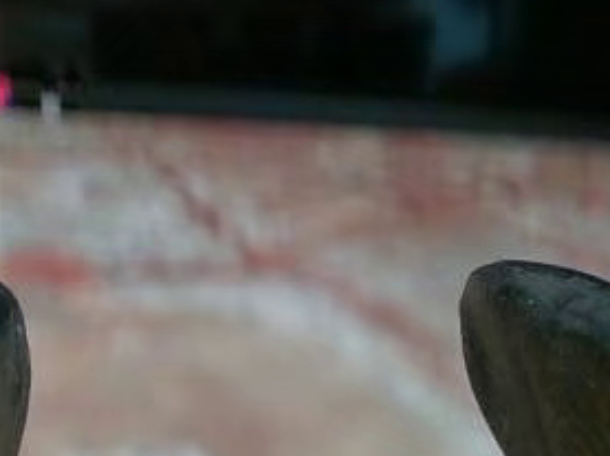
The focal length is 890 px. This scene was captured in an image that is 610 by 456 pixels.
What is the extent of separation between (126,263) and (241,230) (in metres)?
0.093

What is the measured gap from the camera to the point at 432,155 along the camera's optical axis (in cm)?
81.1

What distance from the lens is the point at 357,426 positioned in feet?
1.175

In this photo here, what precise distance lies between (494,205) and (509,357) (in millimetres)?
568

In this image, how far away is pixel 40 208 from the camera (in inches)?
22.37

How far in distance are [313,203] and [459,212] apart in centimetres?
10.0

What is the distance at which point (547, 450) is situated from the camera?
0.090 m

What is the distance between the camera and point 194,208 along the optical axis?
0.592m

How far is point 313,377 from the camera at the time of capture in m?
0.391

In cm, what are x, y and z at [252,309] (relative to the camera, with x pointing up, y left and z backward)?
(-4.1, 2.8, -45.2)

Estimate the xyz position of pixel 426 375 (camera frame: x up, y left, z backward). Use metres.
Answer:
(-0.065, -0.052, -0.403)

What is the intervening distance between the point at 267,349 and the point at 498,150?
0.481 meters

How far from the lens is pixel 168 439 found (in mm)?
334

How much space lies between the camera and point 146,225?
1.809 feet

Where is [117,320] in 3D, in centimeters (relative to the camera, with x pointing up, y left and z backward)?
(-4.5, 9.2, -42.4)

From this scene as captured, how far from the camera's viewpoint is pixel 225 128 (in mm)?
847
